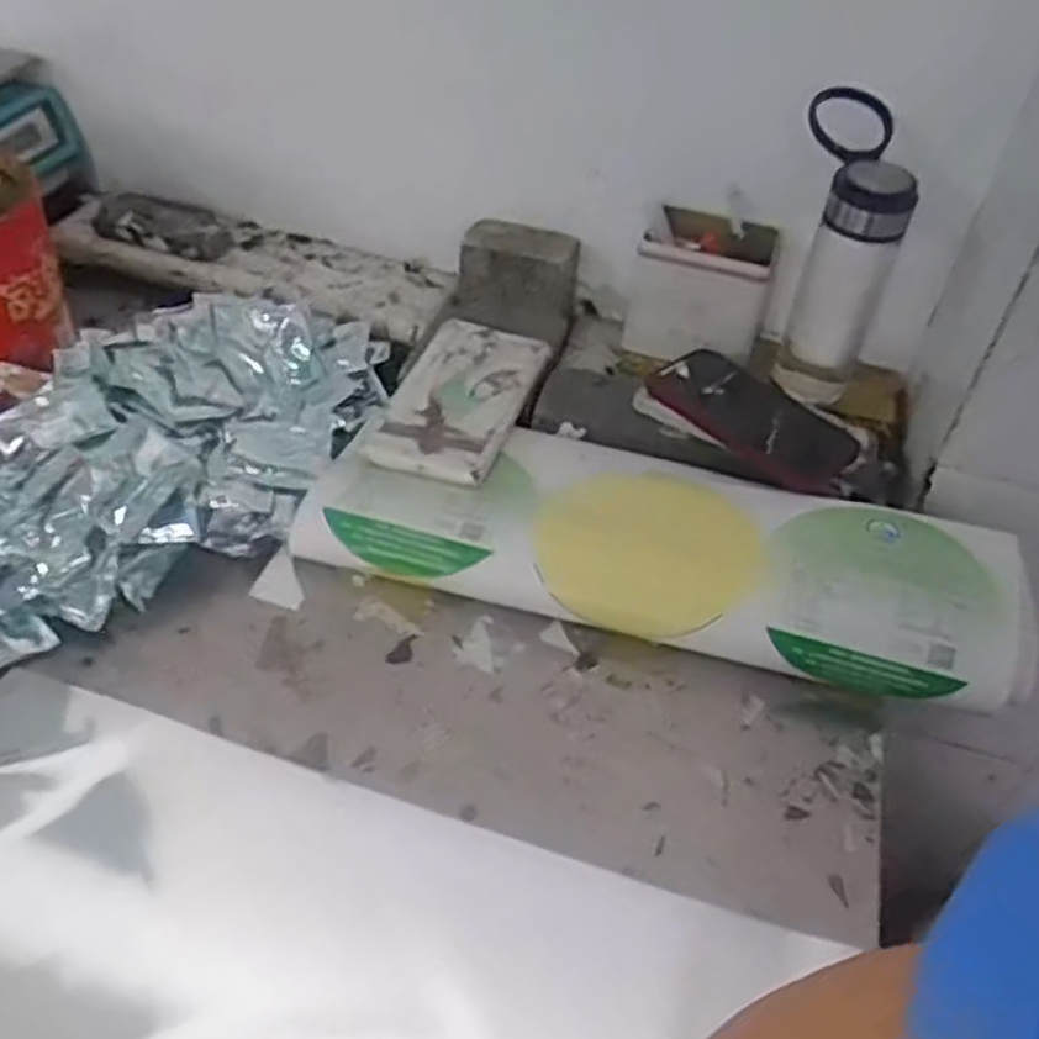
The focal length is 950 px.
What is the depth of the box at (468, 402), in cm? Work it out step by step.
Opposite edges: (494, 329), (413, 474)
Actual size ~ 13.9 cm
Size in pixels = sqrt((494 - 413)**2 + (474 - 329)**2) = 166 px
Depth = focal length * actual size / size in pixels = 950 * 13.9 / 166 = 79.5 cm
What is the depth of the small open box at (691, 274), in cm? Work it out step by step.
Opposite edges: (689, 208), (662, 362)
Actual size ~ 14.2 cm
Size in pixels = sqrt((689 - 662)**2 + (362 - 208)**2) = 156 px
Depth = focal length * actual size / size in pixels = 950 * 14.2 / 156 = 86.5 cm
